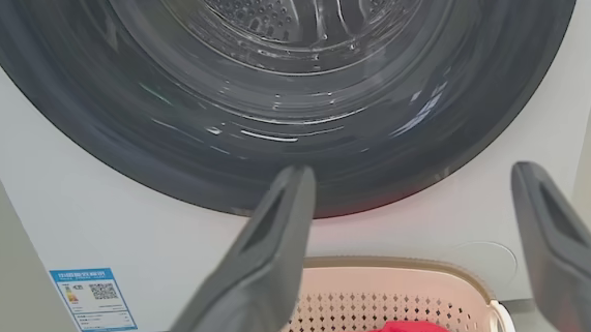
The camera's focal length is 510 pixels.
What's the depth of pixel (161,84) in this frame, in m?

about 0.507 m

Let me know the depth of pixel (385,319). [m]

about 0.583 m

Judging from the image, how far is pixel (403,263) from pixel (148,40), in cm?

about 34.6 cm

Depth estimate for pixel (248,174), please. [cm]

about 51.2 cm

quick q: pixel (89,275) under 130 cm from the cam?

yes

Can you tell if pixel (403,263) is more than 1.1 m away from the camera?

no

